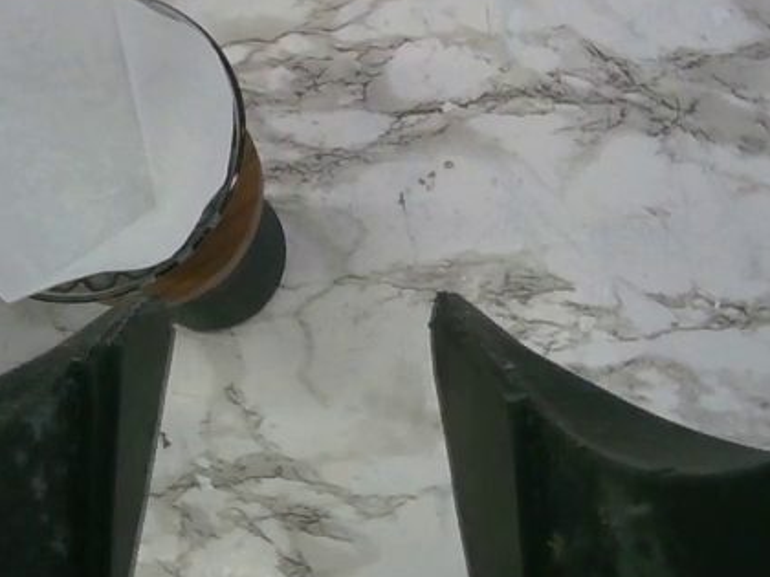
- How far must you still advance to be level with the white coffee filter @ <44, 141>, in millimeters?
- Roughly 83 mm.
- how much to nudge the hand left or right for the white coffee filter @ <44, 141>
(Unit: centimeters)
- I'd say 8 cm left.
